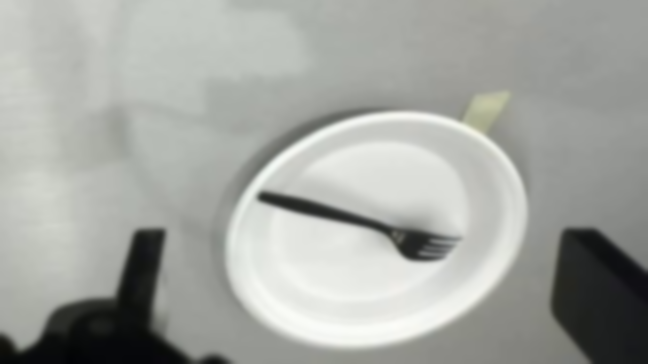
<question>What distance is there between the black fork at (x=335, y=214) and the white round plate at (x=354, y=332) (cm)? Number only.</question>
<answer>12.5</answer>
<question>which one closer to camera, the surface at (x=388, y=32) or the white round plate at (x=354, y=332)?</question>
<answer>surface at (x=388, y=32)</answer>
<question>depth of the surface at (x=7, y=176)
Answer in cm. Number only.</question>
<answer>49.4</answer>
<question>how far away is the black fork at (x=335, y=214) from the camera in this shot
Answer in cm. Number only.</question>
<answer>53.6</answer>
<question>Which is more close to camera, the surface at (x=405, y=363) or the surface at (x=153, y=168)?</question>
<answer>surface at (x=153, y=168)</answer>
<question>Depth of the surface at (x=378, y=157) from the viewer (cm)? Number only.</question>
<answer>53.4</answer>
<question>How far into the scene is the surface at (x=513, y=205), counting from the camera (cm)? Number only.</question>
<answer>55.0</answer>
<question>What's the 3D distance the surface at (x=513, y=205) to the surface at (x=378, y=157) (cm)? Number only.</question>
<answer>10.5</answer>
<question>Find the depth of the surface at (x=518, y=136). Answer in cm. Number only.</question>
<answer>55.3</answer>
